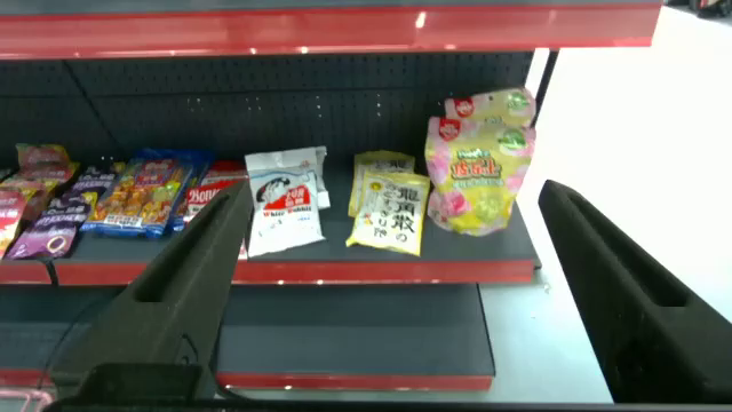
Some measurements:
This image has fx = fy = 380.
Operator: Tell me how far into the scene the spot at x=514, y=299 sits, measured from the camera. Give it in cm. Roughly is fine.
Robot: 124 cm
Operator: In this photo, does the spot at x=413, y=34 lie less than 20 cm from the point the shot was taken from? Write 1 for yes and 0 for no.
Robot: 0
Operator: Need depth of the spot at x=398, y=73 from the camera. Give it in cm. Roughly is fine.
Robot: 74 cm
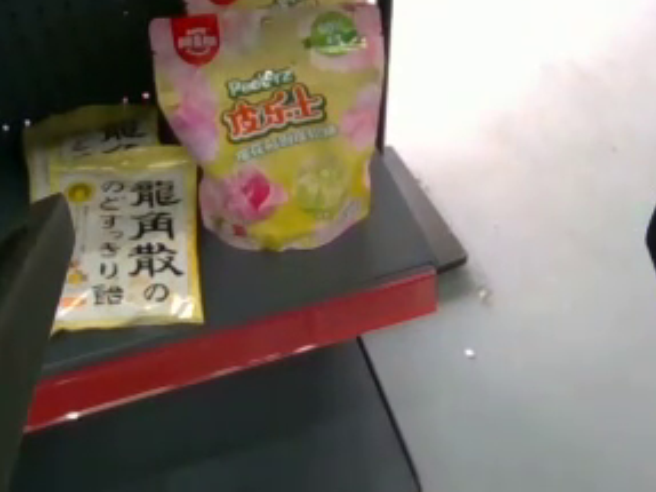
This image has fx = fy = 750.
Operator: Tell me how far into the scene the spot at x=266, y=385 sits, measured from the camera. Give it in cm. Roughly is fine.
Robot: 106 cm
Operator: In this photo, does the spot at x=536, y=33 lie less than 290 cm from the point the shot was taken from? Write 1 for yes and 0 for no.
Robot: 1
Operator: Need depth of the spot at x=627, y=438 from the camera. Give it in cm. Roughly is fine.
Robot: 118 cm
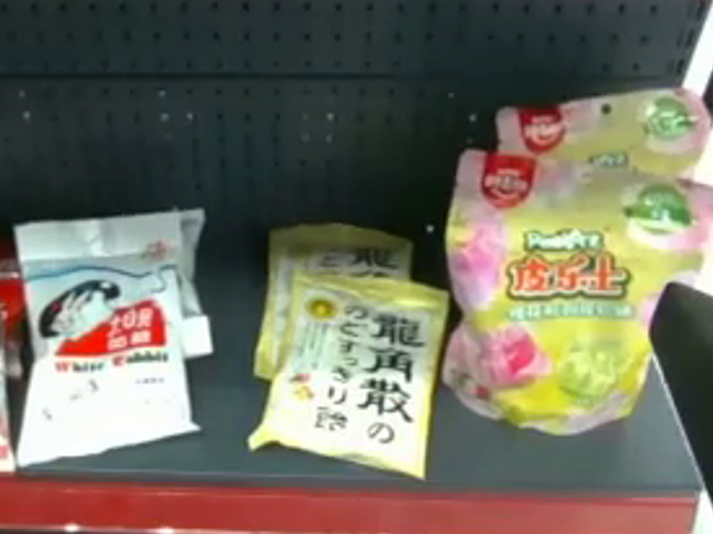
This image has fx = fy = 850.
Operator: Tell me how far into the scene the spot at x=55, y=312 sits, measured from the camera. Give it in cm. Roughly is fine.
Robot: 68 cm
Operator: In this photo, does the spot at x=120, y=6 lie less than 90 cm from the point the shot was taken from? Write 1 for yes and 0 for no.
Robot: 1
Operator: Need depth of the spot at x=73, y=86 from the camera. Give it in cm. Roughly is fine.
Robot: 74 cm
